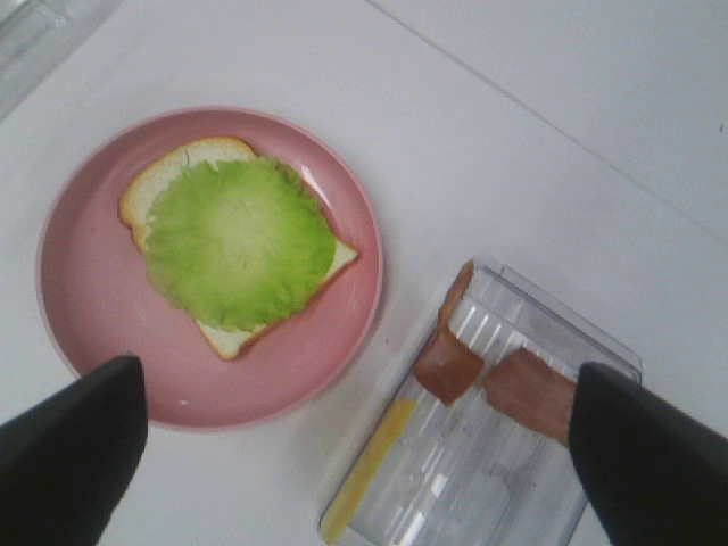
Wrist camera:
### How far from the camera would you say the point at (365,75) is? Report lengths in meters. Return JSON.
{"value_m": 0.433}

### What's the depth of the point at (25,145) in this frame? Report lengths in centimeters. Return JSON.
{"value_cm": 37.4}

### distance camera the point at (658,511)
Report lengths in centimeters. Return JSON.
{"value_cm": 9.3}

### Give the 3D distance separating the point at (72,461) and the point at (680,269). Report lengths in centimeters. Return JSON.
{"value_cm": 45.8}

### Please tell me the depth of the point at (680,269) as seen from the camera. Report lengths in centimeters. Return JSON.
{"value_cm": 44.3}

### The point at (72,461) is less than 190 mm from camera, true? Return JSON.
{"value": true}

